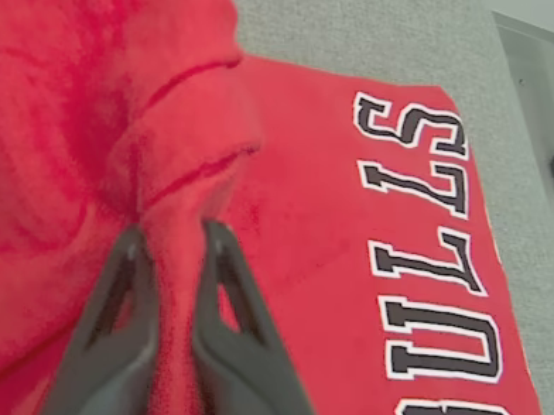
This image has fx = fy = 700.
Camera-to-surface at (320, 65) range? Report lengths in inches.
12.8
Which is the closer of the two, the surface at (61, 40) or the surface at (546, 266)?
surface at (61, 40)
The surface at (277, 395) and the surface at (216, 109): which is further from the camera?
surface at (216, 109)
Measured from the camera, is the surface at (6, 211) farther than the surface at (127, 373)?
Yep.
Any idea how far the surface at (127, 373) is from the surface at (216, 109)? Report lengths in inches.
1.7
